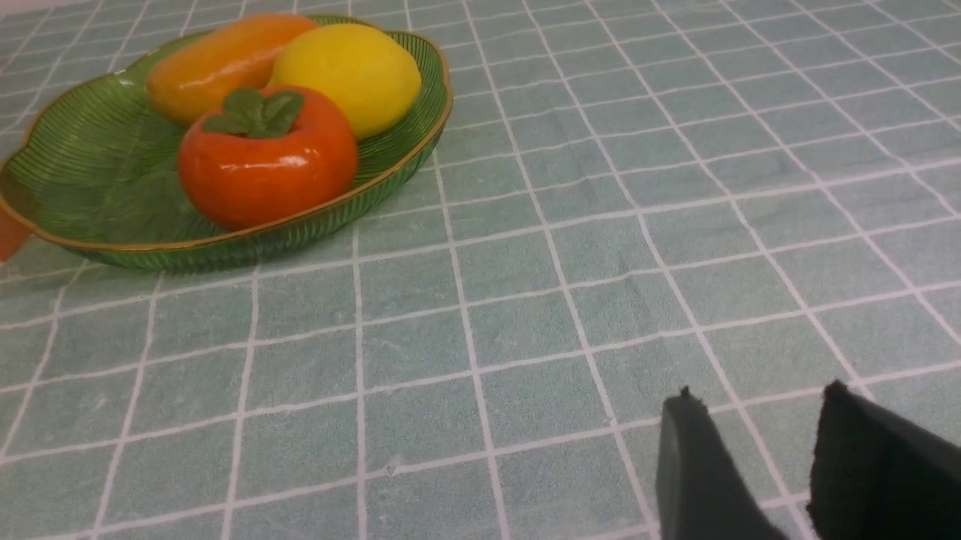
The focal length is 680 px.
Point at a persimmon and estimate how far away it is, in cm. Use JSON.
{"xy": [267, 158], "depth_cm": 31.4}
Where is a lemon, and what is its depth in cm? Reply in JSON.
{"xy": [344, 67], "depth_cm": 37.3}
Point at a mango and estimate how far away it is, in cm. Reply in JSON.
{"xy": [217, 57], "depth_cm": 41.4}
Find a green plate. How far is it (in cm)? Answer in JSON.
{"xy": [89, 180], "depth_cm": 40.4}
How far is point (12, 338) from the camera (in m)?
0.32
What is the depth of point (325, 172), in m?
0.33
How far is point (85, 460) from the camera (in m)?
0.27
